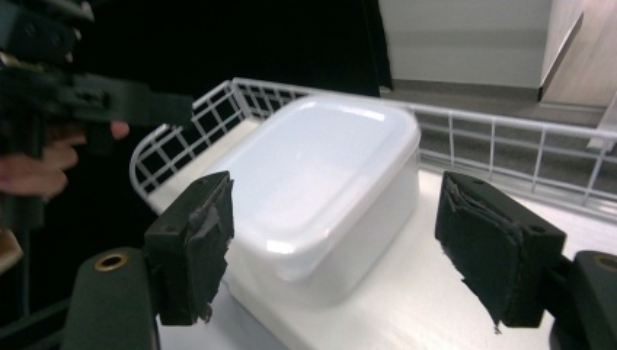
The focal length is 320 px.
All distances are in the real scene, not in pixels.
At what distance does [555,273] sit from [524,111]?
166.5cm

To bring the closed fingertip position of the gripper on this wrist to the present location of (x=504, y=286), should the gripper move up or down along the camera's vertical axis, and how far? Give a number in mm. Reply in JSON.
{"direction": "down", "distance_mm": 20}

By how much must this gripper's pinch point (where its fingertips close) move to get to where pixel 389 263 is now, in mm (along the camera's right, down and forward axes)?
(92, 104, 281)

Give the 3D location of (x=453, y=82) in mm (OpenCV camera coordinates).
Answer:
(772, -490, 1675)

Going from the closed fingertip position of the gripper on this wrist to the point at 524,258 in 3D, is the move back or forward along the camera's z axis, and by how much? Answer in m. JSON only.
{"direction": "back", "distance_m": 0.045}

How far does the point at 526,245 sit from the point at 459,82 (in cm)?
182.5

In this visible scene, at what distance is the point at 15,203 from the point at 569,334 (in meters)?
0.34

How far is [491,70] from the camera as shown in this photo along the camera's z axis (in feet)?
4.99

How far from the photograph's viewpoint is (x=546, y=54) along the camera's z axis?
1.33 metres

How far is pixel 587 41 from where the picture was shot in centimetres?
130.0

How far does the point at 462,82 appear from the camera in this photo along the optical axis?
5.407 ft

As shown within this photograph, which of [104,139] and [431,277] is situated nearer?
[104,139]

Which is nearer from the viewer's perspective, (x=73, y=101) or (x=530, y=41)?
(x=73, y=101)

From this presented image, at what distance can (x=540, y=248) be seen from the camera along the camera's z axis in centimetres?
6.6

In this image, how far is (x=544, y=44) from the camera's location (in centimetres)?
131.7

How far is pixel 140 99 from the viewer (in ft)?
0.61

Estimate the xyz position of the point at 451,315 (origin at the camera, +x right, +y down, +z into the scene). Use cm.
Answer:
(15.0, 14.7, 32.8)

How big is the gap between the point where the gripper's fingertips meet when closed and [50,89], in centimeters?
17.4

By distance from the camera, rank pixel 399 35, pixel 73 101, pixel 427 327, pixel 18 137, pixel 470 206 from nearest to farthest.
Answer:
pixel 470 206 → pixel 73 101 → pixel 18 137 → pixel 427 327 → pixel 399 35

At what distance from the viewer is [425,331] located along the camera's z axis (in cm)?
32.6

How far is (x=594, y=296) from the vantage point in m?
0.06

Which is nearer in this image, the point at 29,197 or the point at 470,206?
the point at 470,206

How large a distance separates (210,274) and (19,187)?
263mm

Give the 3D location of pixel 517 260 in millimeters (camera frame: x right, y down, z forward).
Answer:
(46, 19, 69)

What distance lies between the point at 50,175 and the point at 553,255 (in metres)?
0.33

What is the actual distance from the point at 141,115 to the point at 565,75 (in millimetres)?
1764

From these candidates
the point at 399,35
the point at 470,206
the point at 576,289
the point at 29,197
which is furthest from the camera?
the point at 399,35
